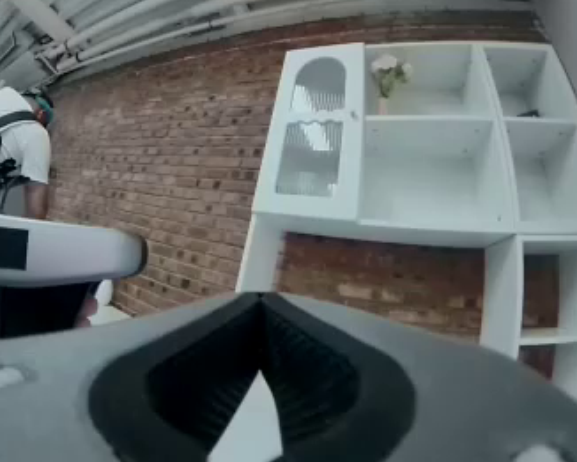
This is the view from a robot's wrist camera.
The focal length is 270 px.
Depth estimate for the red brick wall near <158, 167>, please. Answer in metres. It may not be in the frame, in which case answer "none".
1.39 metres

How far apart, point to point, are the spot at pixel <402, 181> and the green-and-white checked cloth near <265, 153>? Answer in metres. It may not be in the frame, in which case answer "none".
none

